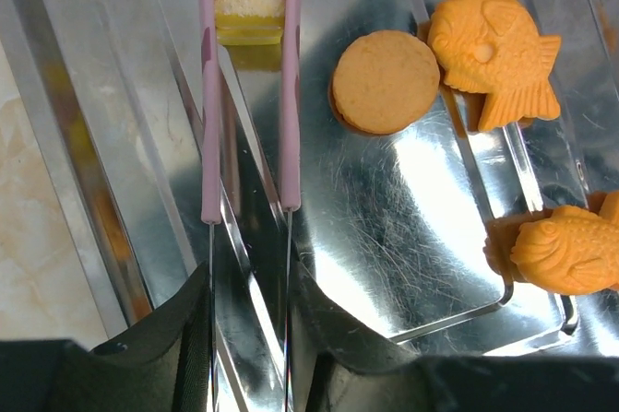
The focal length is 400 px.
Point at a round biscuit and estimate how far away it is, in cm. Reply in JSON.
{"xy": [385, 81], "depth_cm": 16.2}
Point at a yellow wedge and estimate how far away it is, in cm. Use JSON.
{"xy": [249, 26], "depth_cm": 15.0}
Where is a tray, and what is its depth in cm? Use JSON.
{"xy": [398, 240], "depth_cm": 17.4}
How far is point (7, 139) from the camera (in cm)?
18.0
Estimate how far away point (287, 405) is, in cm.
17.9
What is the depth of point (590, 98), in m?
0.17
